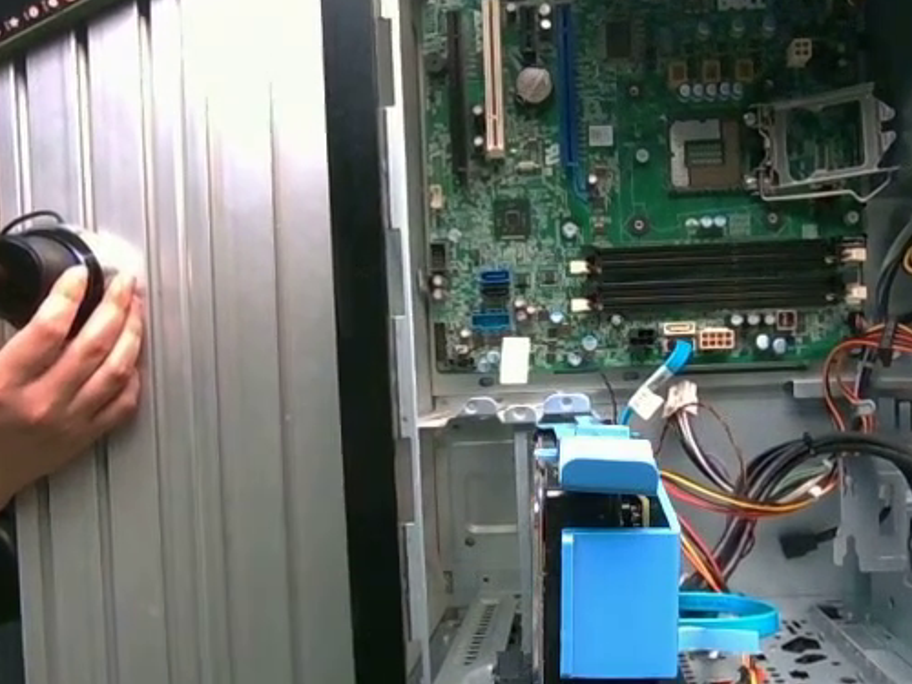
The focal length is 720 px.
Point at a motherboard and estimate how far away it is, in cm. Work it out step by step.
Position in the image: (657, 139)
Opposite edges: (425, 167), (881, 159)
Size in the image = √((881 − 425)² + (167 − 159)²) = 456 px
True size ≈ 24.8 cm
Distance = focal length × true size ÷ size in the image = 720 × 24.8 ÷ 456 = 39.2 cm
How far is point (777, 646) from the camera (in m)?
0.379
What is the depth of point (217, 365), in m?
0.441
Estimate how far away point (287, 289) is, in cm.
43.7
